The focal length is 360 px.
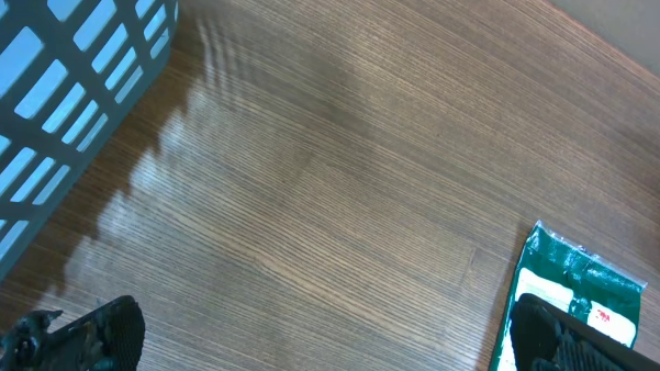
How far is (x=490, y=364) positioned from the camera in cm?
29.6

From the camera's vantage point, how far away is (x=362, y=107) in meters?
0.31

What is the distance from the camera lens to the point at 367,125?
308 millimetres

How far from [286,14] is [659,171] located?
420 mm

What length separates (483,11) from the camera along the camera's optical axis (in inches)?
14.22

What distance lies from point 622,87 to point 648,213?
13.9cm

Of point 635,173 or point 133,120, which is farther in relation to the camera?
point 635,173

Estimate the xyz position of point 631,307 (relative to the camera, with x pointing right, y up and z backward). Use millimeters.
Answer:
(284, -115, -331)

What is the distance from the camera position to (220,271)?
25.9cm

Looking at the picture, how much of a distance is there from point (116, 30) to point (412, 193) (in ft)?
0.77

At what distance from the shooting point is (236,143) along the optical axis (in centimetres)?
27.9

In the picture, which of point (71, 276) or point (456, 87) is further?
point (456, 87)

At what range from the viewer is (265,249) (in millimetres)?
269

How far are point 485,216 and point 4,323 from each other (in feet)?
1.20

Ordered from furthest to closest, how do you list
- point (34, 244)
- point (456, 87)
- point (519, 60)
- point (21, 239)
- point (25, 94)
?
point (519, 60) → point (456, 87) → point (34, 244) → point (21, 239) → point (25, 94)

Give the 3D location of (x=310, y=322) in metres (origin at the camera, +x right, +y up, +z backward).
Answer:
(-0.015, -0.103, -0.268)

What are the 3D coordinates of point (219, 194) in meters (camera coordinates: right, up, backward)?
(-0.084, -0.007, -0.268)

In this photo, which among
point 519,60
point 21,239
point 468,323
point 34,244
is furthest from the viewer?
point 519,60

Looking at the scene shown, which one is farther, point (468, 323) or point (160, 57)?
point (468, 323)

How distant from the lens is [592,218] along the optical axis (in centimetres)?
34.8

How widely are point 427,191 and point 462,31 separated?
0.552 feet

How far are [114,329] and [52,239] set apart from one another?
8.26 inches

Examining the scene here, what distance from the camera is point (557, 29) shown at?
38.1 cm
